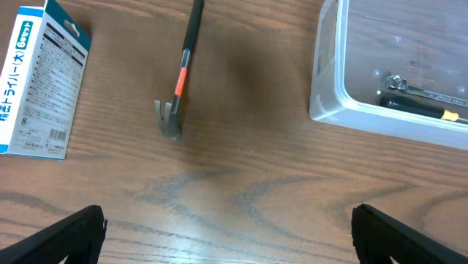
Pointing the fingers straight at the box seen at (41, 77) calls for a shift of 18.0 cm left and 2.2 cm up.
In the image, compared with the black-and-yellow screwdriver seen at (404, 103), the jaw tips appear lower.
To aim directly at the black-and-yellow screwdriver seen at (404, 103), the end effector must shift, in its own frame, down.
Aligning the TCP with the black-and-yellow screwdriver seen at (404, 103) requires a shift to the right.
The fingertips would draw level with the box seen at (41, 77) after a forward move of 14.7 cm.
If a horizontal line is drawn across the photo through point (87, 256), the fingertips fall above it.
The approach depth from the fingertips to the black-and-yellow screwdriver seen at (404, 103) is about 21.6 cm.
